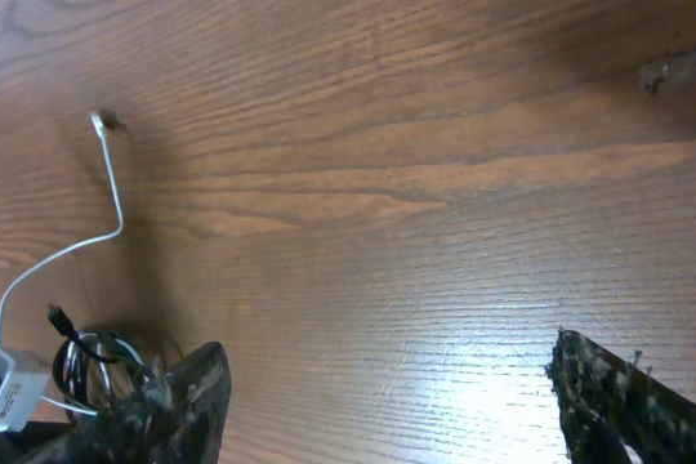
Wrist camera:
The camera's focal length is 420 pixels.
Relative to my gripper, is the white plug seen at (21, 371) on the left or the right?
left
gripper pushed 20 cm where it points... still short of the white plug seen at (21, 371)? (Y/N)
N
